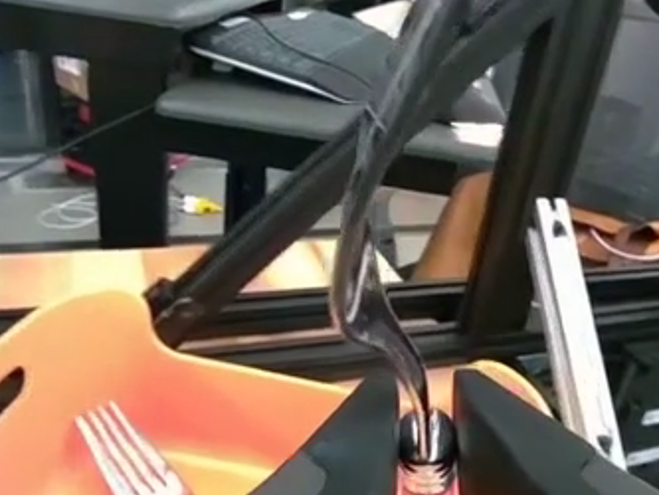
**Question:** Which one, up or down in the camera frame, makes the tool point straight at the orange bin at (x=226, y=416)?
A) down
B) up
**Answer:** A

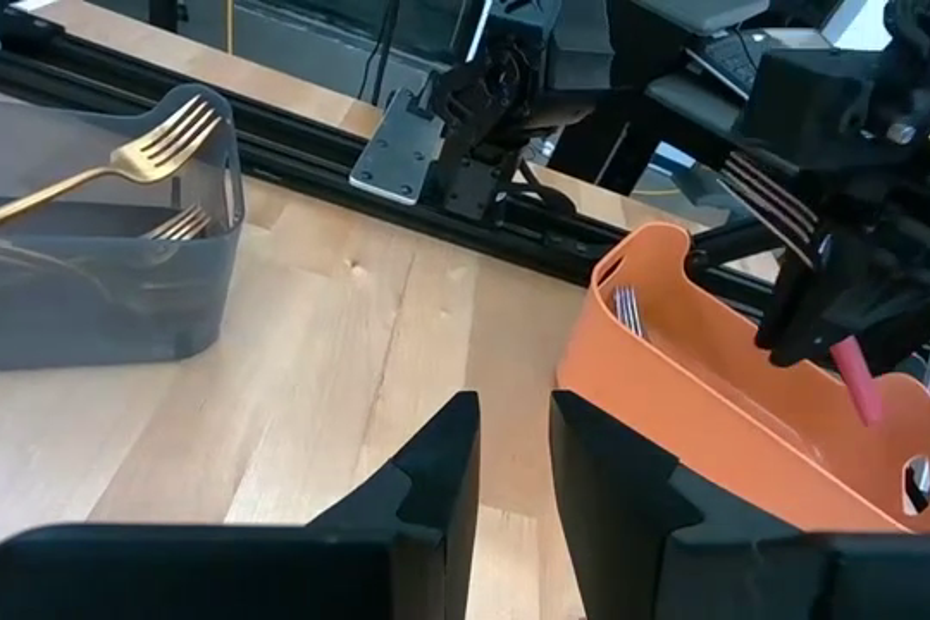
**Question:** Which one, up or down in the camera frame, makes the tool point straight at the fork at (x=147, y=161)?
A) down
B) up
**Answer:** B

